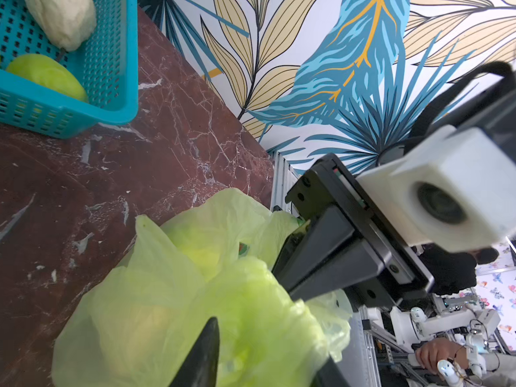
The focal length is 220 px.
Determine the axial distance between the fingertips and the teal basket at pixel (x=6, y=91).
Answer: 12.0 centimeters
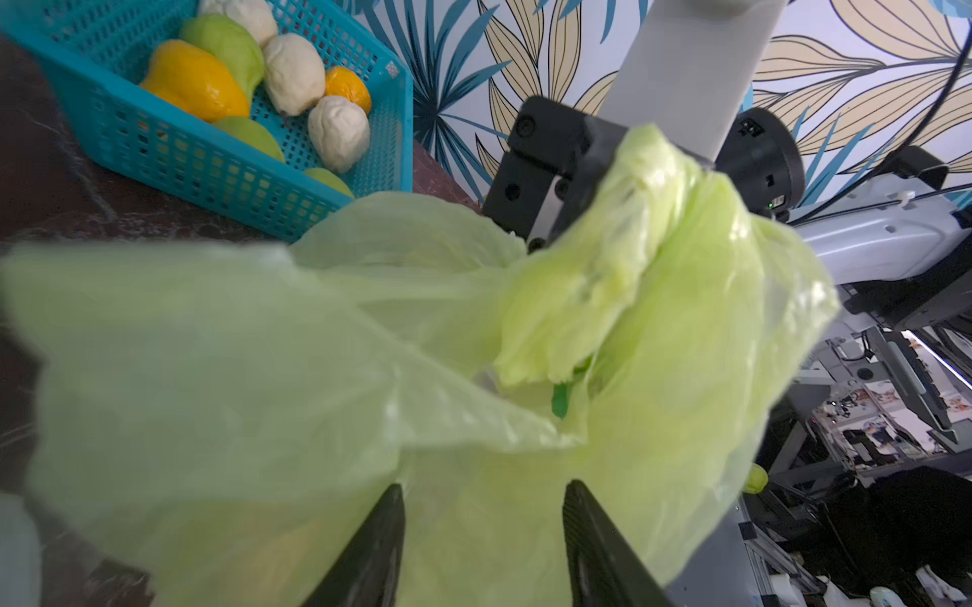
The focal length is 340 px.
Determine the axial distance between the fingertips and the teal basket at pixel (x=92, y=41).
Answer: 24.6 centimeters
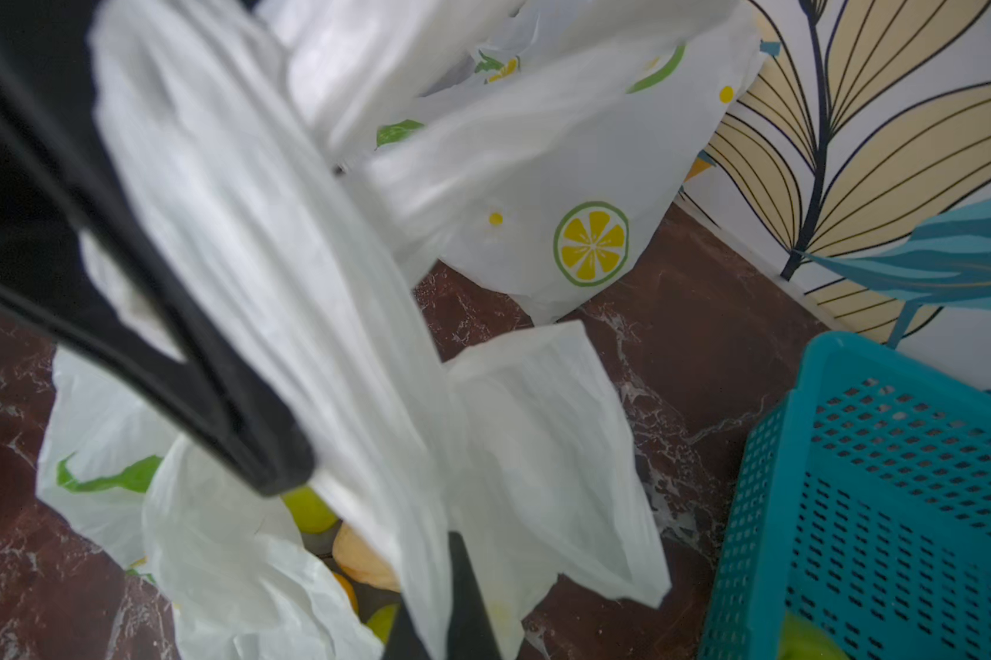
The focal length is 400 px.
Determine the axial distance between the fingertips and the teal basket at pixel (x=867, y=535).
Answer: 15.3 centimeters
